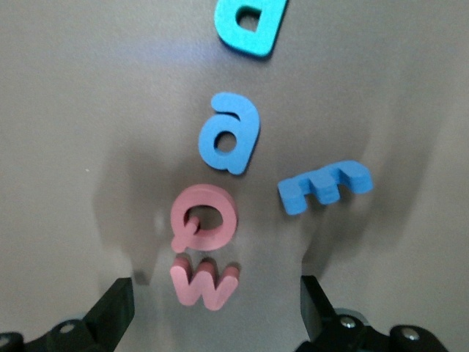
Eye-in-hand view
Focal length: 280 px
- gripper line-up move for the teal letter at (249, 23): Right 16 mm / up 127 mm
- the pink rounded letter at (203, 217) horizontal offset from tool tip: Left 6 mm
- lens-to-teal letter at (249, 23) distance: 114 mm
